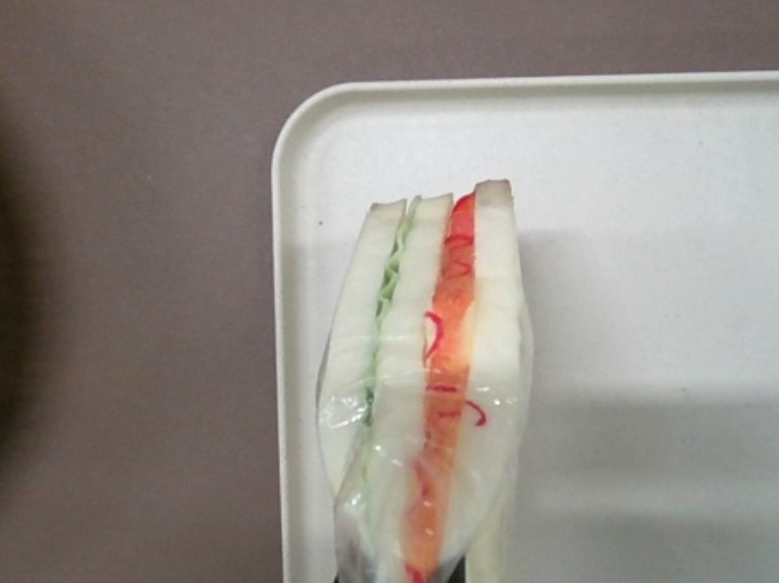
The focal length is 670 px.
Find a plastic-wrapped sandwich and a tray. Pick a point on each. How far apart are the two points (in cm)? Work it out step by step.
Plastic-wrapped sandwich: at (424, 379), depth ≈ 15.3 cm
Tray: at (762, 252), depth ≈ 25.6 cm
Gap in the image plane ≈ 13.2 cm
Depth gap = 25.6 - 15.3 = 10.3 cm
Distance = sqrt(gap in the image plane^2 + depth gap^2) = sqrt(13.2^2 + 10.3^2) = 16.7 cm
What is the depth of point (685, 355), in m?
0.263
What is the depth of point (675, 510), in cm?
26.8
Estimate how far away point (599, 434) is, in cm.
26.9
